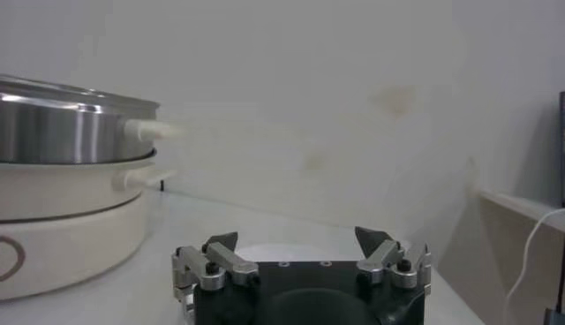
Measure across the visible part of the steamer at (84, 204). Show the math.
Actual size ≈ 21.8 cm
Edges: (84, 88), (84, 280)
Apparent size = 280 − 88 = 192 px
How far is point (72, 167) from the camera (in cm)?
29.1
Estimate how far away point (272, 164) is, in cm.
70.0
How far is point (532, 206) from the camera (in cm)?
57.5
